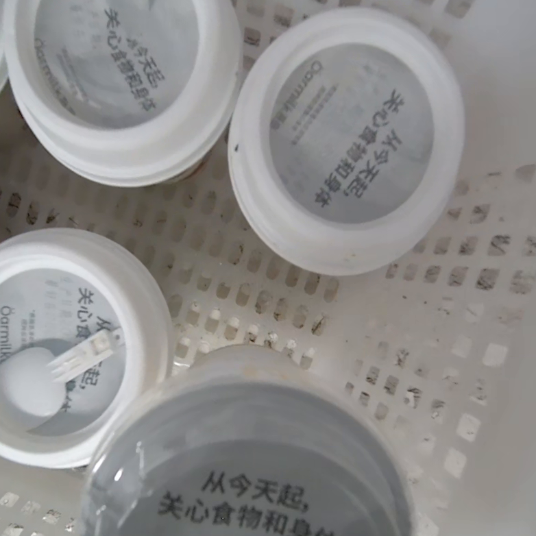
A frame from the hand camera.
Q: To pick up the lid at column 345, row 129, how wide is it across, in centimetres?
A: I'd estimate 6.4 centimetres.
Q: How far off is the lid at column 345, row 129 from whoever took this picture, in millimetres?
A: About 130 millimetres from the camera.
